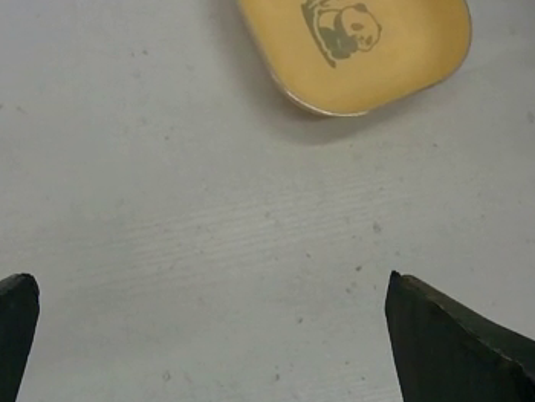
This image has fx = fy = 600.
- In a left-right mirrored copy of this photo, which side shows the yellow plate at (353, 6), left or right?
- left
- Dragging the yellow plate at (353, 6) to the right in the image: away from the centre or toward the centre?
- away from the centre
